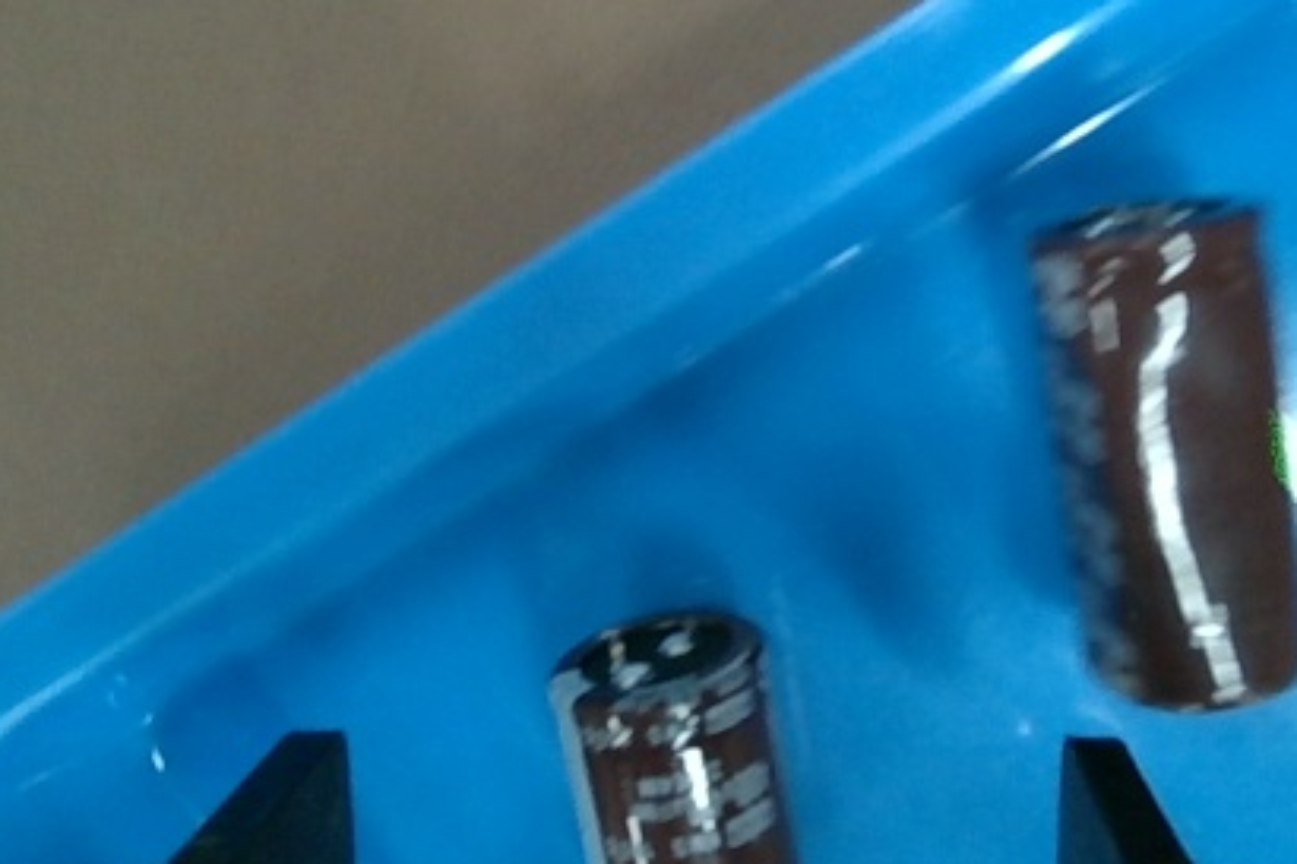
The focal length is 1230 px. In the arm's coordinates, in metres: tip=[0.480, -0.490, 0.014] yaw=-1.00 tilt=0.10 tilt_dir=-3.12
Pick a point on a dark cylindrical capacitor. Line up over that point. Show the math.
Dark cylindrical capacitor: at (662, 704)
Going straight down, the gripper lands at: (705, 803)
Offset right in the image ≈ -0.004 m
Offset up in the image ≈ 0.017 m
Image right, in the arm's axes = (cos(yaw), sin(yaw)) = (cos(-1.00), sin(-1.00)) = (0.540, -0.841)
Image up, in the arm's axes = (-sin(yaw), cos(yaw)) = (0.841, 0.540)
Move = offset right · image right + offset up · image up = -0.004 · (0.540, -0.841) + 0.017 · (0.841, 0.540) = (0.012, 0.013) m
New position = tip + move = (0.480, -0.490) + (0.012, 0.013) = (0.492, -0.477) m
Length of the move = √(0.012² + 0.013²) = 0.018 m
Already lined up (within 0.02 m)? 0.018 < 0.02, so yes
